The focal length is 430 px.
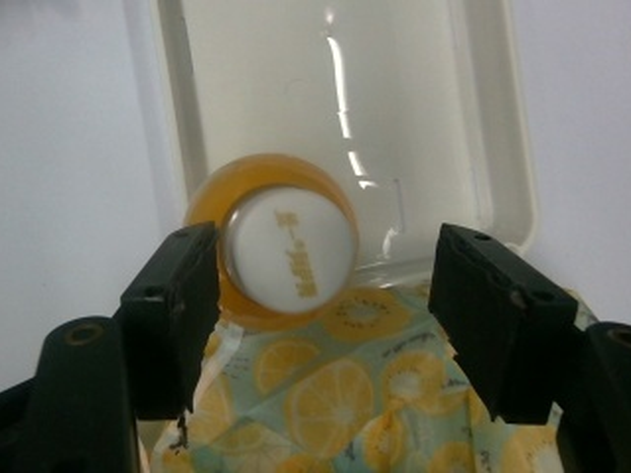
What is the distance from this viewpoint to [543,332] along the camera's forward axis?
0.072m

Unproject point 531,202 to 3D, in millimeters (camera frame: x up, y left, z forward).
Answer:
(21, -129, 266)

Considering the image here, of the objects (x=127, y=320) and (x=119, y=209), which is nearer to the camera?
(x=127, y=320)

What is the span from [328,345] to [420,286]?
0.239 ft

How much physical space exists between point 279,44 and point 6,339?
0.784 ft

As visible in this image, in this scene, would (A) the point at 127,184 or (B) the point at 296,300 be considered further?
(A) the point at 127,184

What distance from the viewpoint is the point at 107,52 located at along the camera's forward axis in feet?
0.796

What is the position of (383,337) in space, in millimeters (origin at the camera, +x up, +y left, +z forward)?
(-49, -32, 208)

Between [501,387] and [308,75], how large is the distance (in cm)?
23.2

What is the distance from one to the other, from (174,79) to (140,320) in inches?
8.33

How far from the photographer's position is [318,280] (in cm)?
11.3

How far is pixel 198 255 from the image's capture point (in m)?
0.086

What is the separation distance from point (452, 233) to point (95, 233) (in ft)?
0.711

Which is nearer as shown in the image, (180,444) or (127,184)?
(180,444)

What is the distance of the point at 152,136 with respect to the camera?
9.84 inches

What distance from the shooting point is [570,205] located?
316mm

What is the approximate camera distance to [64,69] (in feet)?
0.778

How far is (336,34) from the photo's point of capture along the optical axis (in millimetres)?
272

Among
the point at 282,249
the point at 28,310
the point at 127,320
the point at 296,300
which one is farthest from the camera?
the point at 28,310

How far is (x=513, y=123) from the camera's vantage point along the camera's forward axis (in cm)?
26.7

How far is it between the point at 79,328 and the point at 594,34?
14.91 inches

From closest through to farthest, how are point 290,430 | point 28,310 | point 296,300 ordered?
point 296,300
point 290,430
point 28,310

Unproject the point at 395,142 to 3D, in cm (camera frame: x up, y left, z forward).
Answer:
(6.0, -5.1, 28.1)
